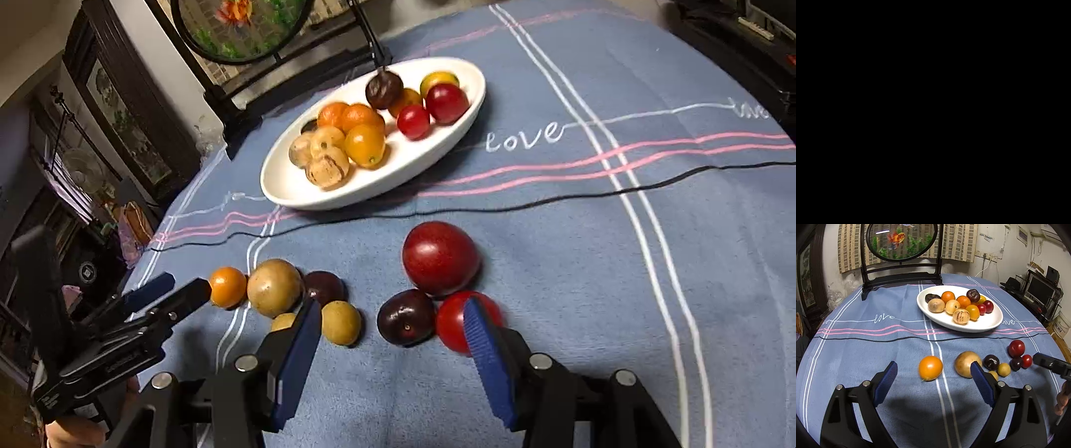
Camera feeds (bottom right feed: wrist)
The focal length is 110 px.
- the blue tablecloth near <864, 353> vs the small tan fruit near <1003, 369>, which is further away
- I think the blue tablecloth.
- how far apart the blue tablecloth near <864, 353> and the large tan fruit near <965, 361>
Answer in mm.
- It comes to 186 mm.
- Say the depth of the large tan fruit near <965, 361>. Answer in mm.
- Maybe 152 mm.
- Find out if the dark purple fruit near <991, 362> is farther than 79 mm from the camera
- Yes.
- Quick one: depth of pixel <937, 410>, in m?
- That's 0.118 m.
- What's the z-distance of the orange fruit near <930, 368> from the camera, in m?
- 0.143 m.
